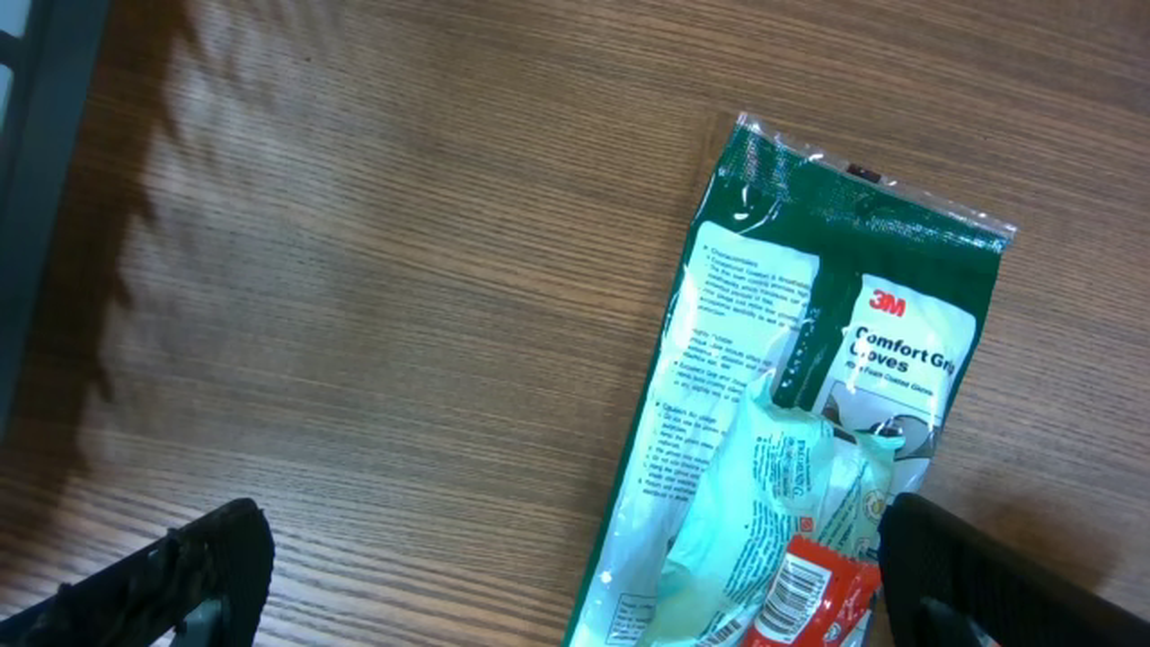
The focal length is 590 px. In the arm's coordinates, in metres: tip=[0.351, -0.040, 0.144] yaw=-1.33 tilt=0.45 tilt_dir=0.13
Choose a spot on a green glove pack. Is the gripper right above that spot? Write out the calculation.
Green glove pack: pixel (836, 277)
Where the gripper would land: (553, 401)
Offset right in the picture ≈ 0.116 m
Offset up in the picture ≈ 0.053 m
Picture right, in the arm's axes = (cos(yaw), sin(yaw)) = (cos(-1.33), sin(-1.33)) = (0.238, -0.971)
Picture up, in the arm's axes = (-sin(yaw), cos(yaw)) = (0.971, 0.238)
Move = offset right × picture right + offset up × picture up = 0.116 × (0.238, -0.971) + 0.053 × (0.971, 0.238) = (0.079, -0.100) m
Target = tip + move = (0.351, -0.040) + (0.079, -0.100) = (0.430, -0.140) m
Distance to move = √(0.079² + (-0.100)²) = 0.127 m
Lined up (within 0.02 m)? 0.127 ≥ 0.02, so no
